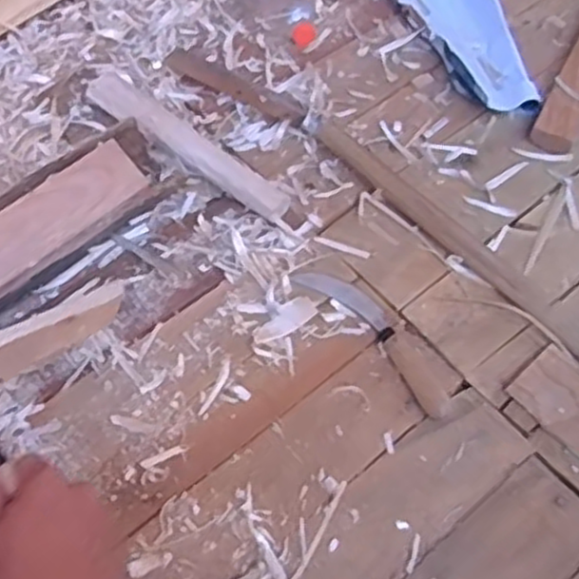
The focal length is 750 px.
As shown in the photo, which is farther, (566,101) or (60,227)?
(566,101)

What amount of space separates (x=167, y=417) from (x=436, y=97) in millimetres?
497

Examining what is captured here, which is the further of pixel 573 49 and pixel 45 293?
pixel 573 49

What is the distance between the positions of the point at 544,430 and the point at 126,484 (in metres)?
0.378

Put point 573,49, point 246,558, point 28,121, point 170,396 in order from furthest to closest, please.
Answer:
point 573,49 → point 28,121 → point 170,396 → point 246,558

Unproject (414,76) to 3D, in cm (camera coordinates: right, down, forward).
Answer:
(15.1, -25.6, 90.9)

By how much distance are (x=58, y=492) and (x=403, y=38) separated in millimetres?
701

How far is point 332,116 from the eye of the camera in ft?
2.817

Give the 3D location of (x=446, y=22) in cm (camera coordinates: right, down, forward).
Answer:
(19.8, -33.7, 95.4)

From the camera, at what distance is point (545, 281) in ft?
2.525

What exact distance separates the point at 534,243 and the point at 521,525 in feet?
0.979

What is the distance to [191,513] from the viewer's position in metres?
0.638

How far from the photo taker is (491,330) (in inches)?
28.99

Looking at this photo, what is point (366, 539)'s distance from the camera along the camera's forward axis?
2.085 ft

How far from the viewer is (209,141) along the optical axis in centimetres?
82.7

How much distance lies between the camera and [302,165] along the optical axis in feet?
2.727

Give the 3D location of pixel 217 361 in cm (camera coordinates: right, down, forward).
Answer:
(-6.8, 6.8, 70.5)

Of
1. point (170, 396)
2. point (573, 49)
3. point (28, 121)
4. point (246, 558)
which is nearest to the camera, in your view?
point (246, 558)

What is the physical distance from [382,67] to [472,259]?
0.282m

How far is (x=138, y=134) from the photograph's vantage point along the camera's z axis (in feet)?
2.614

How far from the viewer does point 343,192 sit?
2.684ft

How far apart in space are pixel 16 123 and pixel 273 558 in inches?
21.12

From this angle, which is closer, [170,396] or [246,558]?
[246,558]
